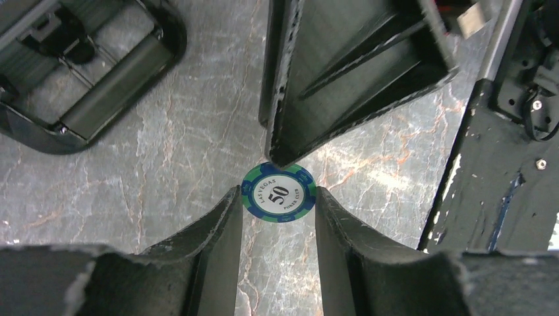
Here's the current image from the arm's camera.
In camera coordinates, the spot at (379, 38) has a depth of 4 inches.
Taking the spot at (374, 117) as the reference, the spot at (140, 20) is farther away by 5 inches.
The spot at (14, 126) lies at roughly 7 inches from the camera.
